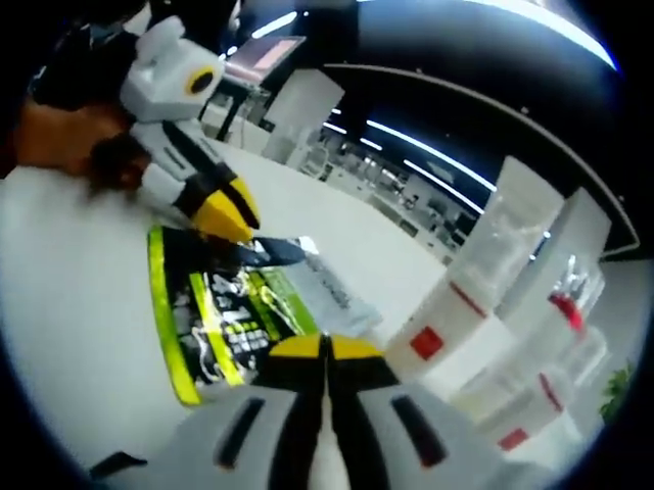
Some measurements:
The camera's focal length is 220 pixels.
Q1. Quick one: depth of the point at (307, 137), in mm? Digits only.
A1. 3737

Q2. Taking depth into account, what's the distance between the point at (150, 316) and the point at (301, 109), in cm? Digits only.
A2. 512.8

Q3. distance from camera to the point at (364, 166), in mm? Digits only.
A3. 5342

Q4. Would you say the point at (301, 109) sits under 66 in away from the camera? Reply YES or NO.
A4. NO

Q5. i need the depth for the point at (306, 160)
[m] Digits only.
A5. 3.524

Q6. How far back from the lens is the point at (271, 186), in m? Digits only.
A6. 0.402

